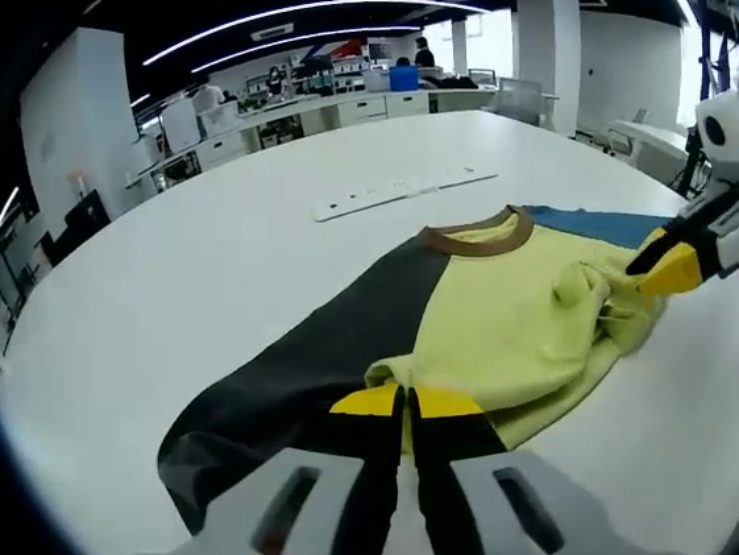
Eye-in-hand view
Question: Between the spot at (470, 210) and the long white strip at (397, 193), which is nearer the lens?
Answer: The spot at (470, 210).

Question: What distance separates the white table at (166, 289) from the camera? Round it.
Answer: 30cm.

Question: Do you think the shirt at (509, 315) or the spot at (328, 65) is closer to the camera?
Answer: The shirt at (509, 315).

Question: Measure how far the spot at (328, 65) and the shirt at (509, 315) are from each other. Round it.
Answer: 591cm.

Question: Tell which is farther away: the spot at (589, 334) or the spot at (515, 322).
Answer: The spot at (515, 322).

